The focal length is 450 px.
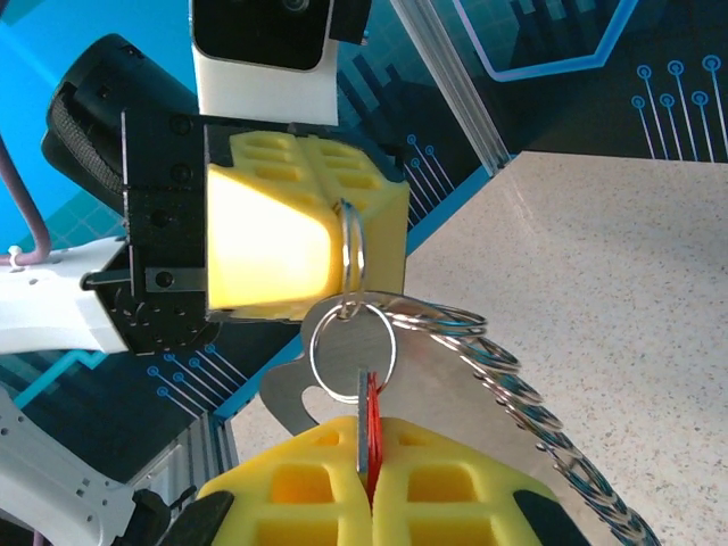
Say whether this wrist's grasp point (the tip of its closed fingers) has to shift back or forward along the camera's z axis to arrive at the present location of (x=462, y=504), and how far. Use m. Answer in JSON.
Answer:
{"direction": "back", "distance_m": 0.033}

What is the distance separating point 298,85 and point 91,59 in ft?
0.360

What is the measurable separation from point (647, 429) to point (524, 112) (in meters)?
0.546

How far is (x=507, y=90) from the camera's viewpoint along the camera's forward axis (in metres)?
0.730

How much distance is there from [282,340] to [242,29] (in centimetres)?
73.3

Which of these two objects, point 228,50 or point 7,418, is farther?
point 7,418

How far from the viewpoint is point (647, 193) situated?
550mm

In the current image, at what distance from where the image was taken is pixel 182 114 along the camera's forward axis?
0.140 m

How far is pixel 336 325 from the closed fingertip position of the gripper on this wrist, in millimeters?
26

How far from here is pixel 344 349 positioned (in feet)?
0.340

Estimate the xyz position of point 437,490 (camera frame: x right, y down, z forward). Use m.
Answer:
(0.012, 0.035, 0.072)

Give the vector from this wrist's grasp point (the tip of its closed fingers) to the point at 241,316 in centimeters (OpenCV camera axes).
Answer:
(-3.2, -2.5, 1.6)

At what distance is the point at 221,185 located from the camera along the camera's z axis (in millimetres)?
97

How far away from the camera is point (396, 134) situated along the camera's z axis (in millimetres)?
801

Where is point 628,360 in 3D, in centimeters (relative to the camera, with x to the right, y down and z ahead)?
(24.5, 7.7, 41.2)

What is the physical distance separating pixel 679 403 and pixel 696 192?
0.907 ft

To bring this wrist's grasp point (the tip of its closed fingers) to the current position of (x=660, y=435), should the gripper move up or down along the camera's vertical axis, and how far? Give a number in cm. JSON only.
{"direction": "down", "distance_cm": 9.2}

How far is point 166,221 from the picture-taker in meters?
0.150

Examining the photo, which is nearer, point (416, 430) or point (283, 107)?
point (416, 430)

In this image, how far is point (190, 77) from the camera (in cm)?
65.6

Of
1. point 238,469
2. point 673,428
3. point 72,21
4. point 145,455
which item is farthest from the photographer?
point 145,455

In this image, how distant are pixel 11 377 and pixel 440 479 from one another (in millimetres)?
824

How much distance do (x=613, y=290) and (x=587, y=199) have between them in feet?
0.597

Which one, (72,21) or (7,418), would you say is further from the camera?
(72,21)

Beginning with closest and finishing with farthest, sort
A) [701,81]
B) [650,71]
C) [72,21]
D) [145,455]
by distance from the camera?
[701,81], [650,71], [72,21], [145,455]

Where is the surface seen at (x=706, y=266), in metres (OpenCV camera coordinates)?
(0.336, -0.011, 0.433)

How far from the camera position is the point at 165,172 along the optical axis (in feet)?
0.472
